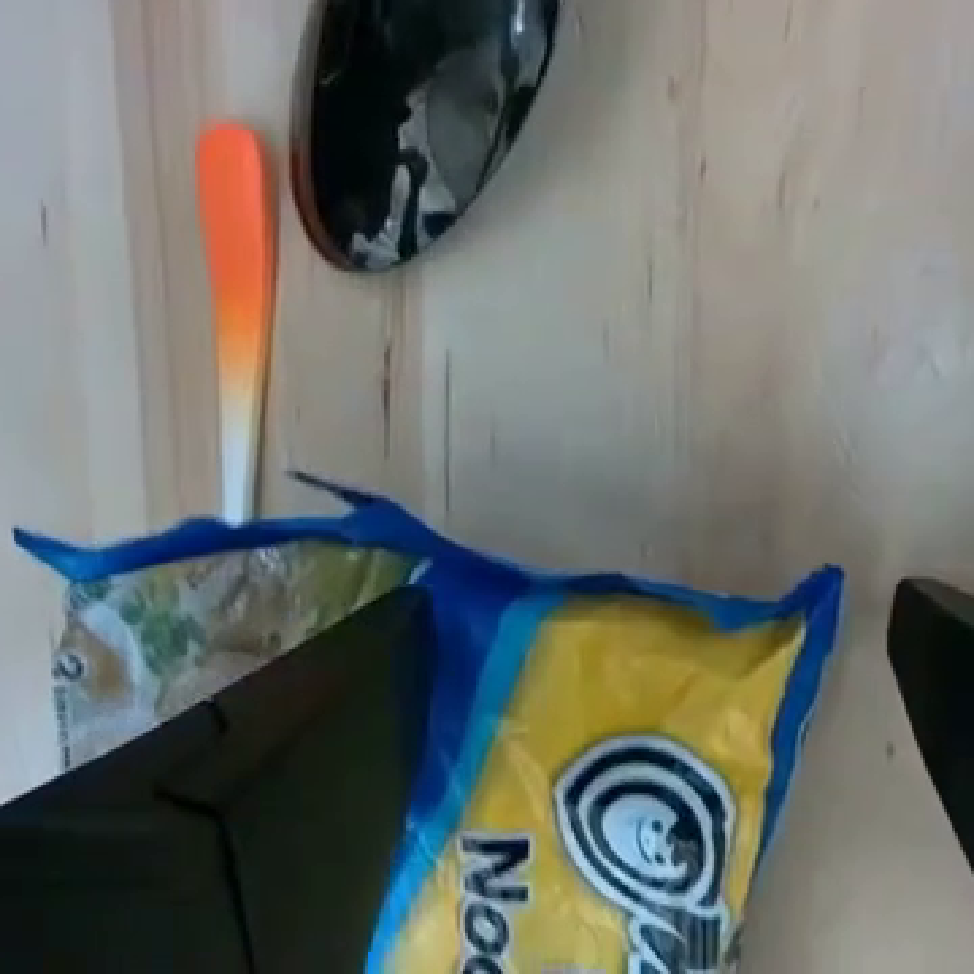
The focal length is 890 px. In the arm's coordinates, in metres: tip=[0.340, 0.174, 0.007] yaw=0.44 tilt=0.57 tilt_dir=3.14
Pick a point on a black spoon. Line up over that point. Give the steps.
Black spoon: pixel (423, 68)
Going straight down, the gripper lands at: (687, 631)
Offset right in the picture: about -0.039 m
Offset up in the picture: about 0.072 m
Picture right, in the arm's axes = (cos(yaw), sin(yaw)) = (cos(0.44), sin(0.44)) = (0.905, 0.426)
Picture up, in the arm's axes = (-sin(yaw), cos(yaw)) = (-0.426, 0.905)
Move = offset right * picture right + offset up * picture up = -0.039 * (0.905, 0.426) + 0.072 * (-0.426, 0.905) = (-0.066, 0.049) m
New position = tip + move = (0.340, 0.174) + (-0.066, 0.049) = (0.274, 0.223) m
Distance to move = sqrt((-0.066)^2 + 0.049^2) = 0.082 m
Lined up before moving (within 0.02 m)? 0.082 >= 0.02, so no
